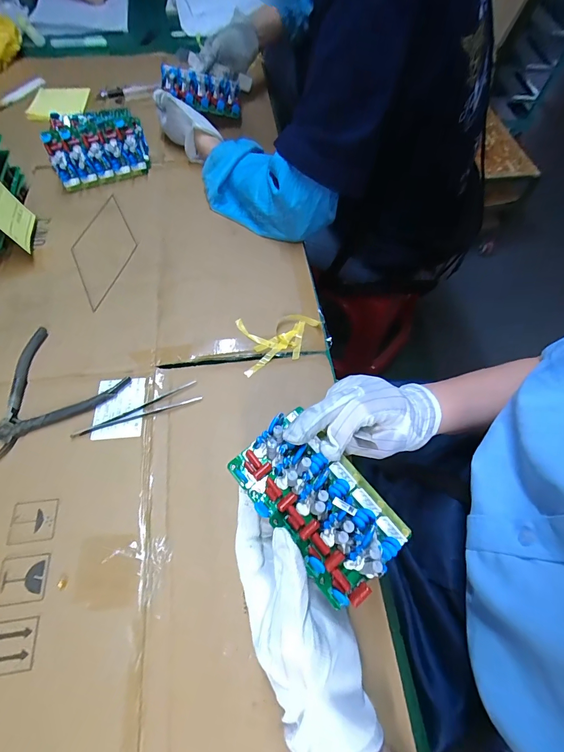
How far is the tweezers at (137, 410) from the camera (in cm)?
38.3
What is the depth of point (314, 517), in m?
0.25
